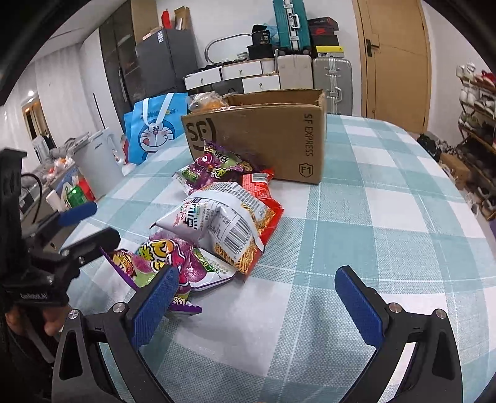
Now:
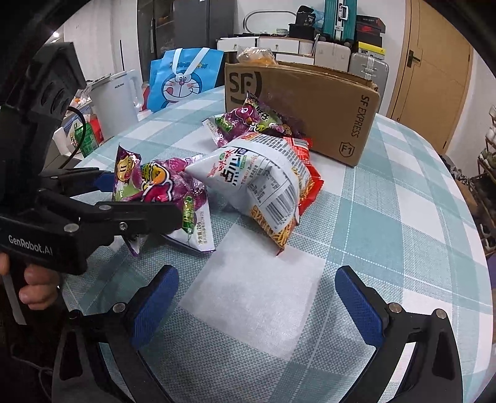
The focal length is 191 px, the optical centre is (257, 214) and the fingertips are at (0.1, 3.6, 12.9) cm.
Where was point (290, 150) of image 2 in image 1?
[240, 189]
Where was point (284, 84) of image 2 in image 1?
[233, 124]
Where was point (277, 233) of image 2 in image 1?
[237, 261]
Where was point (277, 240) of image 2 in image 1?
[239, 268]
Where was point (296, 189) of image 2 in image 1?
[249, 221]
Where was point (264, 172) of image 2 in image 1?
[216, 213]
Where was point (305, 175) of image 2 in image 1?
[259, 208]
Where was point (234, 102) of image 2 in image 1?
[197, 149]
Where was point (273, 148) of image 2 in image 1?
[223, 191]
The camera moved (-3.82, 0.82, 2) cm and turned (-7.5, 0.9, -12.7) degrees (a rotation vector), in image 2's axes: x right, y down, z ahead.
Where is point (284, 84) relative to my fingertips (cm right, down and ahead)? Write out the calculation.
Match in image 1: (233, 124)
Lens distortion: too large to triangulate
Depth by eye ≈ 19.4 cm
Right of the camera ≈ 3.4 cm
Down from the camera ≈ -16.2 cm
Offset = (right, down, depth) - fingertips = (3.4, -16.2, 19.4) - (0.1, 3.6, 12.9) = (3.3, -19.8, 6.5) cm
Between the fingers? no
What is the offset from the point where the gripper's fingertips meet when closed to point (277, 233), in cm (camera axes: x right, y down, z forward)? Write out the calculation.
Match in image 1: (237, 261)
Lens distortion: small
Without the rotation = (237, 261) rotated by (7.5, -0.9, 12.7) degrees = (228, 230)
Parallax in x = 228 - 277 = -49 px
Pixels from centre = 228 - 257 = -29 px
Depth = (focal length × move right - pixels from centre × move ahead) / parallax = (191 × (-3.82) - (-29) × 2) / (-49) = (-729.62 - (-58)) / (-49) = -671.62 / (-49) = 13.7 cm
Right of the camera = (x - centre x) × depth / focal length = (277 - 257) × 13.7 / 191 = 1.4 cm
Down from the camera = (y - centre y) × depth / focal length = (233 - 214) × 13.7 / 191 = 1.4 cm
Offset = (right, down, depth) - fingertips = (1.4, 1.4, 13.7) - (0.1, 3.6, 12.9) = (1.3, -2.2, 0.8) cm
Between the fingers? no
